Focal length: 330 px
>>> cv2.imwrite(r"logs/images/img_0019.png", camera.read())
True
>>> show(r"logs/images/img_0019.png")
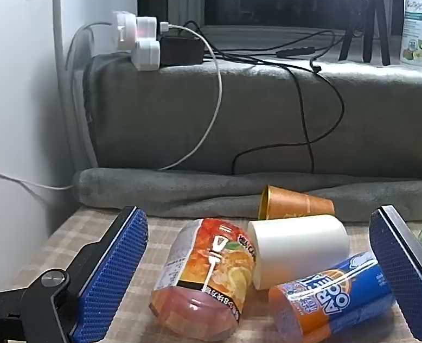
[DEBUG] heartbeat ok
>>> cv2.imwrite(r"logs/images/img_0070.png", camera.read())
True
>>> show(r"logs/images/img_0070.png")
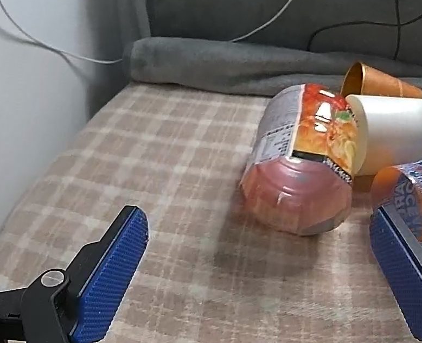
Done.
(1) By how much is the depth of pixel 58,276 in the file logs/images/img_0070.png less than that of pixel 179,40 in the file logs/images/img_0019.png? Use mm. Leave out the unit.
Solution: 340
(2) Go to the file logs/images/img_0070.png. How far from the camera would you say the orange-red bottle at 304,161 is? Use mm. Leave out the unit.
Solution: 190
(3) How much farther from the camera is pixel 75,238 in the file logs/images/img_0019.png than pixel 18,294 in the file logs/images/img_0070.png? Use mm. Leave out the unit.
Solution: 332
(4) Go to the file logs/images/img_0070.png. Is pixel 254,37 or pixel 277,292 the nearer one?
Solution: pixel 277,292
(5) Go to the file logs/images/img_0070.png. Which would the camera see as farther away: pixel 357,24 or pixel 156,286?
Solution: pixel 357,24
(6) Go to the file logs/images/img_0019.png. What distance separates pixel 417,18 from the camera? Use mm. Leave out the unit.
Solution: 471
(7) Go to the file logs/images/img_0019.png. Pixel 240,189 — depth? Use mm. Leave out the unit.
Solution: 443
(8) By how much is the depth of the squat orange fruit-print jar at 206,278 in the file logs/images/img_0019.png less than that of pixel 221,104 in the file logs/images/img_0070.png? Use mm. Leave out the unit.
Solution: 119
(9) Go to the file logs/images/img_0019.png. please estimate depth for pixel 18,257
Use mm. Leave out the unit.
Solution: 403
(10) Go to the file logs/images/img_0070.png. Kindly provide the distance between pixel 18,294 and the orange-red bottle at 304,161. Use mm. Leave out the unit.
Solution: 161
